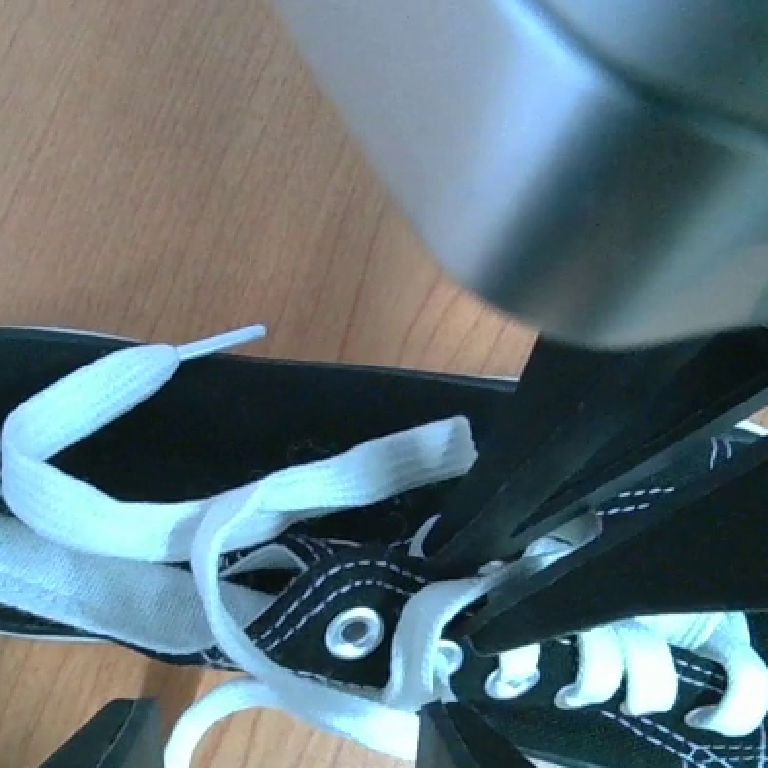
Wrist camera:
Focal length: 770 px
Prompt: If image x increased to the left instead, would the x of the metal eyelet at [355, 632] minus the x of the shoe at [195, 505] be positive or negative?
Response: Negative.

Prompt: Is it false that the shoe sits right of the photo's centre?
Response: Yes.

